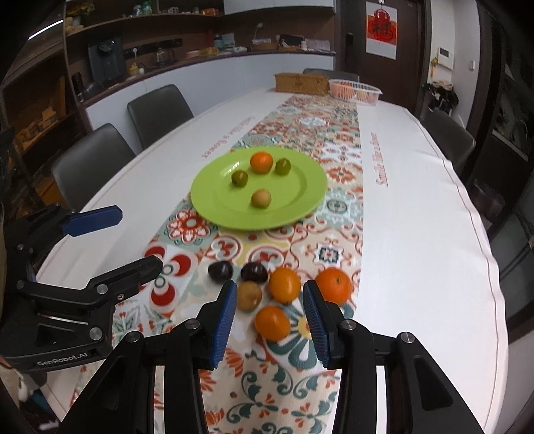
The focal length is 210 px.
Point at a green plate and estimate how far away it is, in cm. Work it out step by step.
Location: (297, 193)
Opposite edges: (190, 191), (327, 186)
Size in pixels = sqrt((327 - 190)^2 + (191 - 186)^2) = 137 px
Actual size: about 21.5 cm
Distance from the camera = focal length * actual size / size in pixels = 210 * 21.5 / 137 = 33.0 cm
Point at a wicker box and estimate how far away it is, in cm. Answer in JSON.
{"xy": [288, 82], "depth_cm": 81.2}
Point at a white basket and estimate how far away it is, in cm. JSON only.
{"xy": [347, 91], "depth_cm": 71.7}
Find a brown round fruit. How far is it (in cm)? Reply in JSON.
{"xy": [249, 292], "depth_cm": 19.3}
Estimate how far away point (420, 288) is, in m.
0.201
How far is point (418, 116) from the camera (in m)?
1.509
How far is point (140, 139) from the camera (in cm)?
82.8
